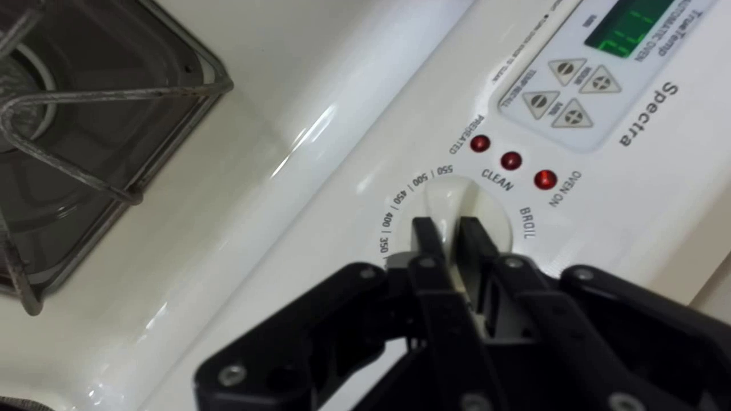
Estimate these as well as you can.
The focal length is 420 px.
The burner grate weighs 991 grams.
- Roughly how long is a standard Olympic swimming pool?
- 50 metres
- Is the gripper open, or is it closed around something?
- Closed around something
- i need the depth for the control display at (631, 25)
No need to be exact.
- 20 cm
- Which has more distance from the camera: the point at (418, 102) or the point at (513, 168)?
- the point at (418, 102)
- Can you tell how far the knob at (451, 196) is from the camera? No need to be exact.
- 19 cm
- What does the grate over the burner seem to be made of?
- Metal
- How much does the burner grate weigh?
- 991 grams
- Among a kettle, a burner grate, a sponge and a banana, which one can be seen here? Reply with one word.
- Grate
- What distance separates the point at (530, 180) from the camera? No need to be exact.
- 19 cm
